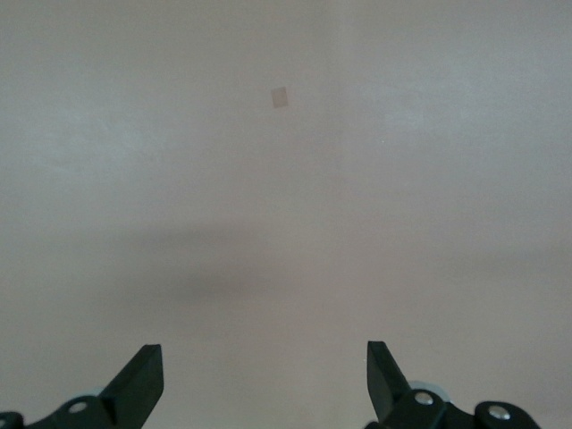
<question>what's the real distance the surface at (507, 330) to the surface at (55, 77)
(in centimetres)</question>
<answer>86.1 centimetres.</answer>
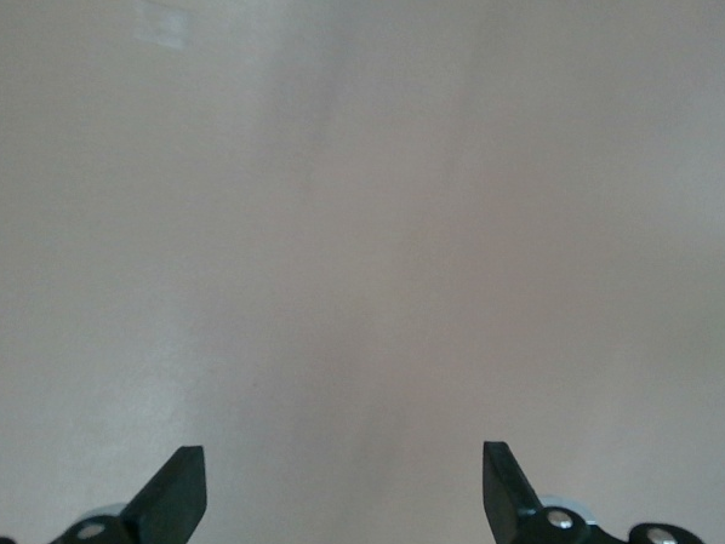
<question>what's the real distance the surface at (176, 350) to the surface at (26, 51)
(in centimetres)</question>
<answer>20.3 centimetres.</answer>
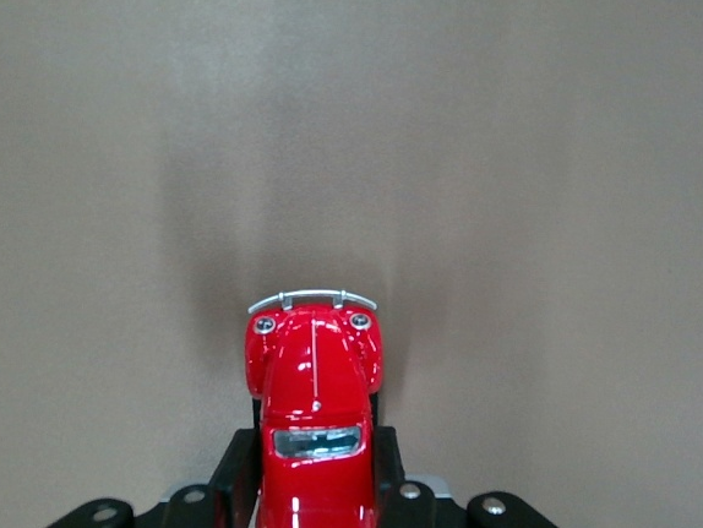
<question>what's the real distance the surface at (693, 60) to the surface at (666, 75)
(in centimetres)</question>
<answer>1.0 centimetres.</answer>
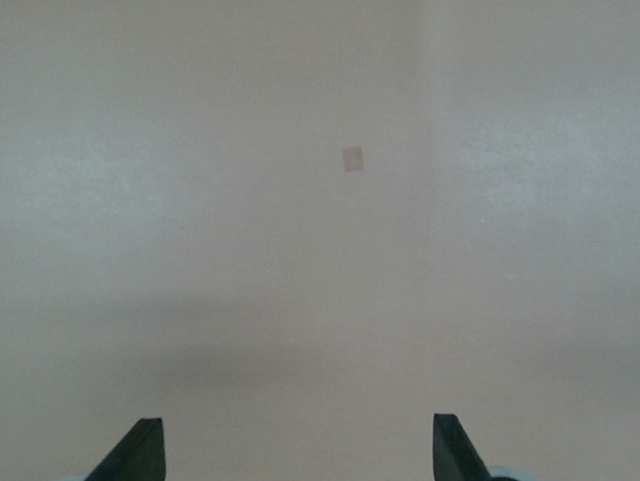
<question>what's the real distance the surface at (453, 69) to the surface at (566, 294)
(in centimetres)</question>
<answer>30.7 centimetres.</answer>
